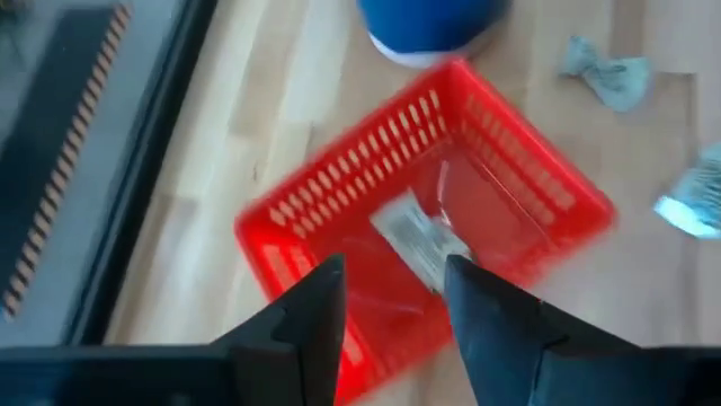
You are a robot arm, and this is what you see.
Query: fingertips to the red basket at x=524, y=208, forward component along the gripper's pointing direction only? Use cm. Tell me briefly.
Result: Looks like 9.9 centimeters.
Query: Should the end effector go left or right so it's aligned with the red basket at x=524, y=208? Tell me briefly.
Result: Going by the photo, right.
